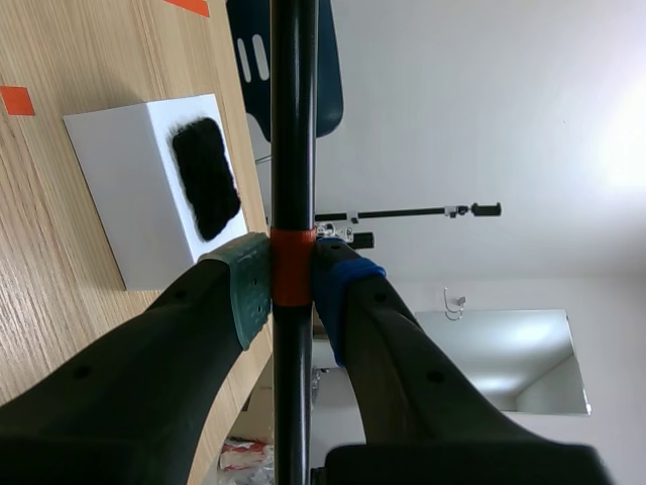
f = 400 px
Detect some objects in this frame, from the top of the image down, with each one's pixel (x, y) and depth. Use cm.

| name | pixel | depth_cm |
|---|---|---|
| black plastic chair | [248, 19] | 93.4 |
| white box | [125, 155] | 29.9 |
| black tripod | [364, 239] | 193.4 |
| rectangular mirror | [521, 361] | 238.4 |
| cardboard box | [254, 422] | 197.1 |
| clear plastic bag | [240, 463] | 188.5 |

